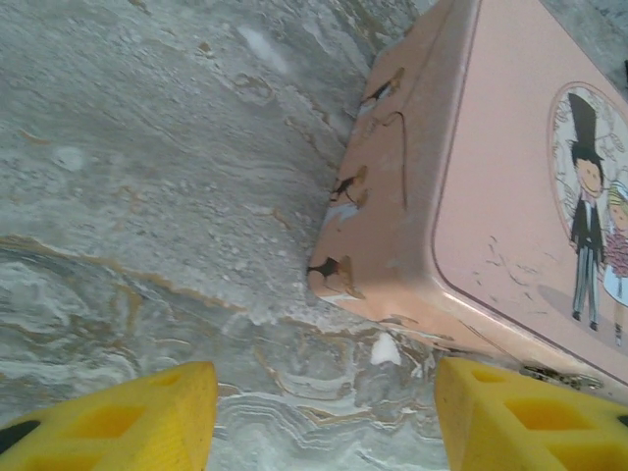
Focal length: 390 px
Of the spot at (x=139, y=441) and the spot at (x=422, y=113), the one farther from the camera is the spot at (x=422, y=113).
The spot at (x=470, y=206) appears at a camera distance of 14.4 cm.
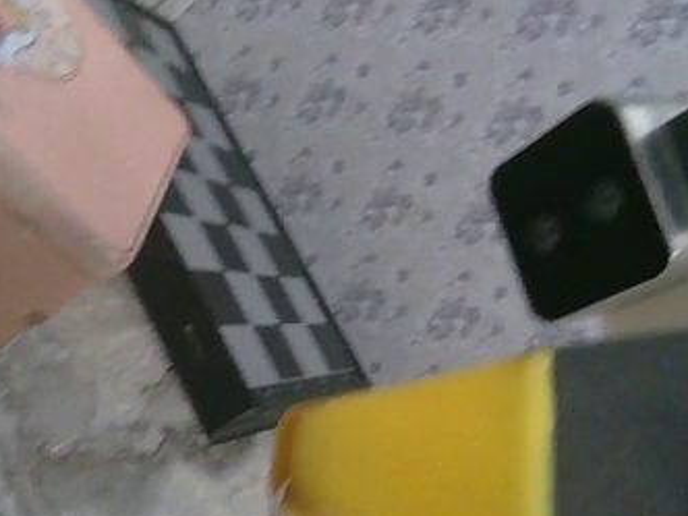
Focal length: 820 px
Of the spot at (x=32, y=465) and the spot at (x=376, y=305), the one farther from the camera is the spot at (x=376, y=305).
The spot at (x=197, y=322) appears at a camera distance of 47.3 cm.
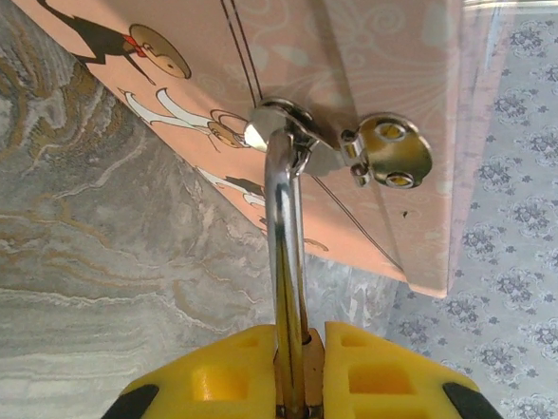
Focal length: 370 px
Of the spot at (x=239, y=29) and the spot at (x=49, y=82), the one farther from the camera is the spot at (x=49, y=82).
The spot at (x=95, y=69) appears at a camera distance of 8.6 cm.
